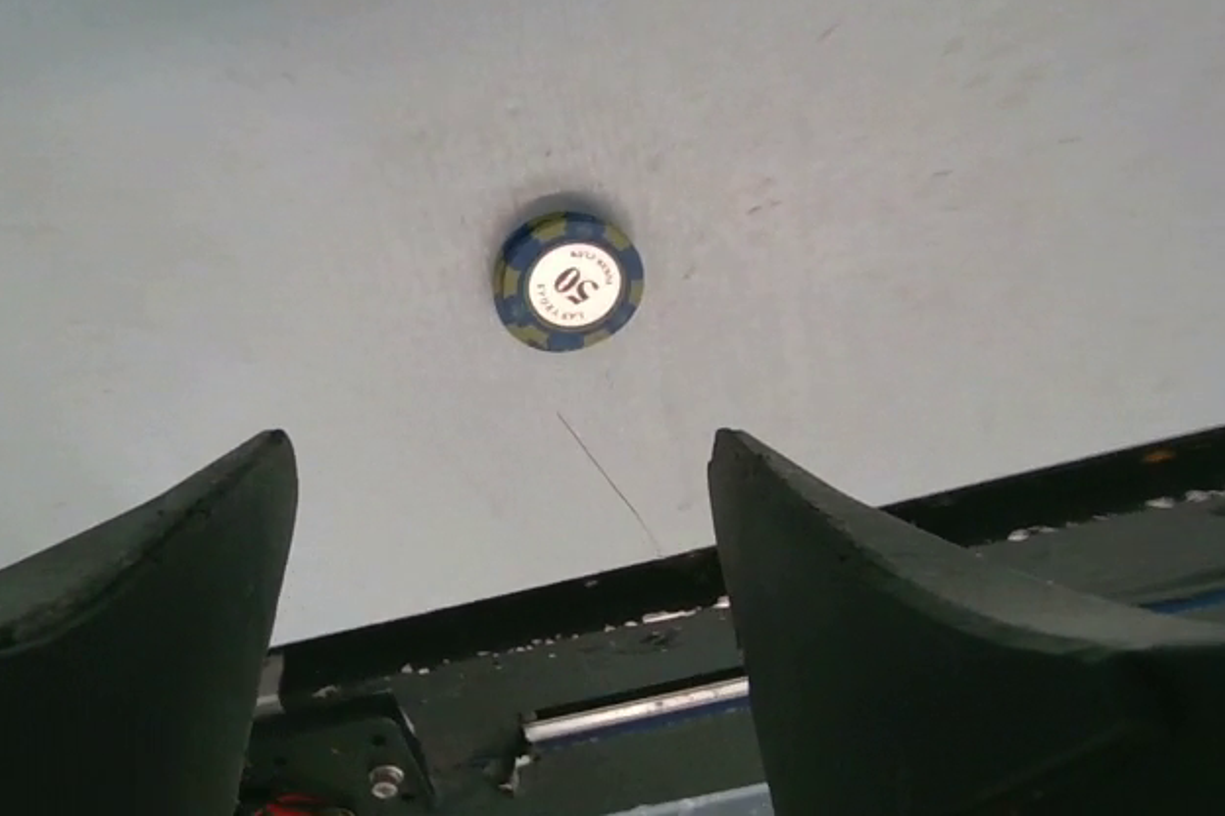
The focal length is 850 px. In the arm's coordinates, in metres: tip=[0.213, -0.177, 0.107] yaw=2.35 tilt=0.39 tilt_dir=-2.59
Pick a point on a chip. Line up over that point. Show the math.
Chip: pixel (571, 267)
Where the gripper would land: (471, 237)
Error right in the picture ~ 0.028 m
Error up in the picture ~ -0.008 m
Picture right, in the arm's axes = (cos(yaw), sin(yaw)) = (cos(2.35), sin(2.35)) = (-0.703, 0.711)
Picture up, in the arm's axes = (-sin(yaw), cos(yaw)) = (-0.711, -0.703)
Move = error right * picture right + error up * picture up = 0.028 * (-0.703, 0.711) + (-0.008) * (-0.711, -0.703) = (-0.014, 0.026) m
Goal = tip + move = (0.213, -0.177) + (-0.014, 0.026) = (0.199, -0.151) m
Length of the move = sqrt((-0.014)**2 + 0.026**2) = 0.030 m
Lined up to begin with (within 0.02 m)? 0.030 >= 0.02, so no
